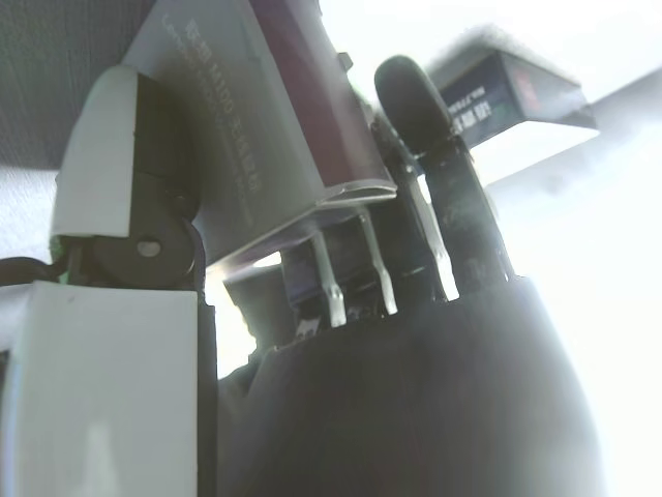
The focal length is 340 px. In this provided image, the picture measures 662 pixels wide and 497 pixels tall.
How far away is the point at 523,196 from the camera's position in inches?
20.41

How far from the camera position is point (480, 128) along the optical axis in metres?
0.186

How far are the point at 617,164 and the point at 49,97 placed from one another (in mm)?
551

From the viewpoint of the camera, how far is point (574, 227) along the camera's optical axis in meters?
0.501

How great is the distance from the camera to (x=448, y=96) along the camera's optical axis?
19.4 centimetres

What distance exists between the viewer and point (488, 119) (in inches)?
7.22

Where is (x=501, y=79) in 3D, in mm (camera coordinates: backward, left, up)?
(-179, -77, 98)

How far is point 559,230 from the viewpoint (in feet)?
1.685

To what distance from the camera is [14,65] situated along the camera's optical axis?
0.089 meters

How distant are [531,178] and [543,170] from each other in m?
0.020

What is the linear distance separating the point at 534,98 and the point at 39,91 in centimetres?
22.6

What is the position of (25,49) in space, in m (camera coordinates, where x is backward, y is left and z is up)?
(-0.086, 0.087, 0.057)

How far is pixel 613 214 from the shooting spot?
18.31 inches

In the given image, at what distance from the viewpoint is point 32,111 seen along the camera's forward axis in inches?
4.17

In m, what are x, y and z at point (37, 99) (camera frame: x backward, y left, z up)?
(-0.103, 0.098, 0.051)
